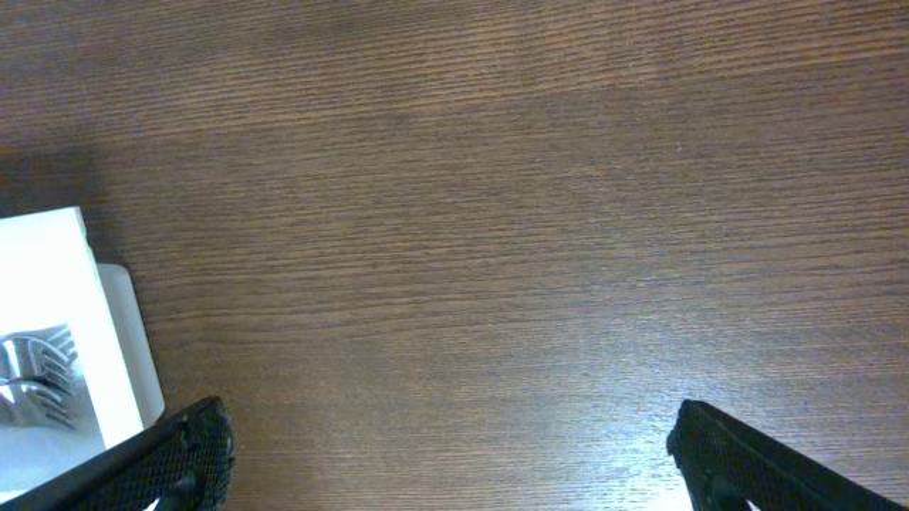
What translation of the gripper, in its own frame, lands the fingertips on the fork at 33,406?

21.4 centimetres to the left, 9.7 centimetres down, 10.6 centimetres forward

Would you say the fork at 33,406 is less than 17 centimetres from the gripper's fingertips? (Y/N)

N

